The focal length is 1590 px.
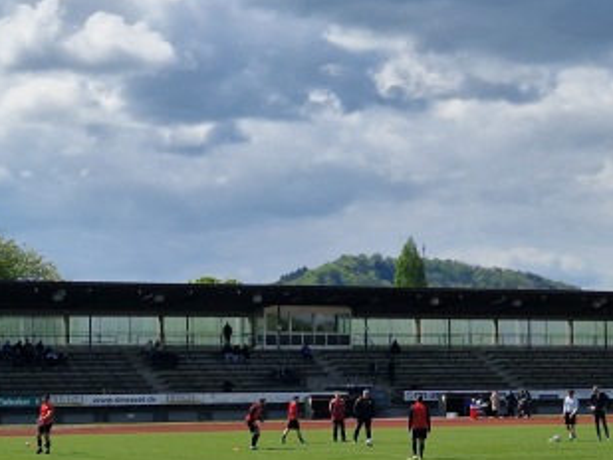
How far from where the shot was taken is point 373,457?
39.9m

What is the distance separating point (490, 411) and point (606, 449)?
118 feet

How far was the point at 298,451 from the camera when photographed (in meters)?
43.7

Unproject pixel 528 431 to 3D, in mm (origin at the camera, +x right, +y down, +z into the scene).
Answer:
(8068, 7311, 57572)

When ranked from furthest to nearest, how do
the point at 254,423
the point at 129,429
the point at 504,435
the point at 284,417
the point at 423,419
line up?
the point at 284,417
the point at 129,429
the point at 504,435
the point at 254,423
the point at 423,419

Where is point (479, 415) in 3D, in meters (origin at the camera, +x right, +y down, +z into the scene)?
(8.61, 9.25, 79.11)

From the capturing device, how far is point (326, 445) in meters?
47.1

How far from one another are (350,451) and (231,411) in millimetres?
36900

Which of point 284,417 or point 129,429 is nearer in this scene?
point 129,429

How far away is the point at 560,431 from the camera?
187ft

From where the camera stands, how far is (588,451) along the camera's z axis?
138ft

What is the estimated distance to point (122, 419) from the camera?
7675 cm

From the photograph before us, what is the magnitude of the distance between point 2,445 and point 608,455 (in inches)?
774

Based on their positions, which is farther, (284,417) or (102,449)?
(284,417)

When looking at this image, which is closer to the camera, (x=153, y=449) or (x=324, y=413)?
(x=153, y=449)

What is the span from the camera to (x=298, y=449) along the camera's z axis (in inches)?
1766

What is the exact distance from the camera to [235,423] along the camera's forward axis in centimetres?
7170

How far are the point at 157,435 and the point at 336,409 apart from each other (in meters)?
10.1

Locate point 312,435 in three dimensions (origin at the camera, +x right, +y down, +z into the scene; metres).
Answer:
(0.21, 7.13, 55.10)

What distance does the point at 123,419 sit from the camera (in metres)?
76.8

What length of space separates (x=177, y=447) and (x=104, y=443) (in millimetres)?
4619

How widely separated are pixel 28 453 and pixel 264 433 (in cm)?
1446

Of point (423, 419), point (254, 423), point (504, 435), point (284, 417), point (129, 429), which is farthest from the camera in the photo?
point (284, 417)
